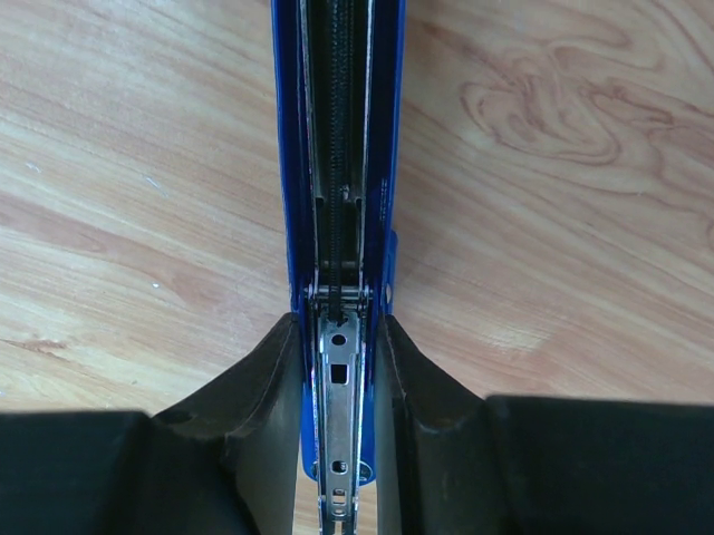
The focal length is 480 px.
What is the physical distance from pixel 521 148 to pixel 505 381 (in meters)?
0.101

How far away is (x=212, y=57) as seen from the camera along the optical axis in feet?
0.360

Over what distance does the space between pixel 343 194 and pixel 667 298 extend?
0.403ft

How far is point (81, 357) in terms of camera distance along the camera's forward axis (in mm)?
182

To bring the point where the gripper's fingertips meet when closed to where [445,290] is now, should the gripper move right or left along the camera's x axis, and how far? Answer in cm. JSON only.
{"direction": "right", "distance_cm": 4.2}

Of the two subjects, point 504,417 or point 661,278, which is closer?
point 504,417

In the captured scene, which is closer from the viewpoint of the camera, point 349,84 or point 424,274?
point 349,84

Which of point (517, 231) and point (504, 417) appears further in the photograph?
point (517, 231)

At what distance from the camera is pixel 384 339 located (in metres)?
0.114

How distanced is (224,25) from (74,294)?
0.355ft

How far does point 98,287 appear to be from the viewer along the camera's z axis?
157 millimetres

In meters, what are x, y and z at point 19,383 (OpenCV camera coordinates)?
(-0.142, 0.049, 0.194)

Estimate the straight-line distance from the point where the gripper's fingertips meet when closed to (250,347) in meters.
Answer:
0.041

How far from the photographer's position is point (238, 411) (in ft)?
0.239

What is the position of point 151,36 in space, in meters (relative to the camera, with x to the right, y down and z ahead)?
(-0.047, -0.053, 0.106)

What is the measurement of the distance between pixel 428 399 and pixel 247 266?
0.293 ft

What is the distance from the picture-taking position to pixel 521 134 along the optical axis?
0.403 feet

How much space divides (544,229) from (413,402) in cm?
8.7

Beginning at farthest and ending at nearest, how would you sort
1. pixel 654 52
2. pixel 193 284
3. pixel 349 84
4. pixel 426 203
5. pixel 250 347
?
pixel 250 347
pixel 193 284
pixel 426 203
pixel 654 52
pixel 349 84

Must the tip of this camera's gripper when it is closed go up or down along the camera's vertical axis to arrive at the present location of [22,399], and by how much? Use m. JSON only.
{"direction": "down", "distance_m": 0.041}

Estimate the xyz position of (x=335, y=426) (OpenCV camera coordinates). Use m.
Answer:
(-0.007, 0.050, 0.150)

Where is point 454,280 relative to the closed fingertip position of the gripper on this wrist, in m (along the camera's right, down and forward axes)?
(0.044, -0.013, 0.006)

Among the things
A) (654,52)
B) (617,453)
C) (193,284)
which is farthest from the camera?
(193,284)

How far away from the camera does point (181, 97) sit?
11.6 cm

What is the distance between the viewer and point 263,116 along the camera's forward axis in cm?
11.9

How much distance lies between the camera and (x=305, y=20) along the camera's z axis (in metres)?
0.082

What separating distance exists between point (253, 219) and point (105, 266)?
55 millimetres
